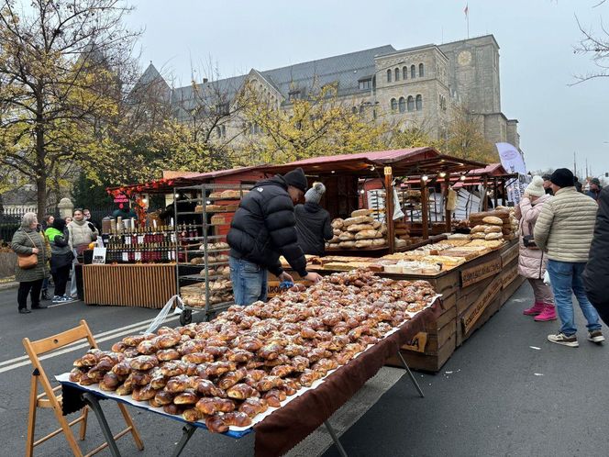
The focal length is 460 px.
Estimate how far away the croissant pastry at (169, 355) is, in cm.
244.7
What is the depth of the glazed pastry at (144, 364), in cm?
233.6
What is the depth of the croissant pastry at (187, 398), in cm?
210.2
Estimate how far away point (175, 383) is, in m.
2.14
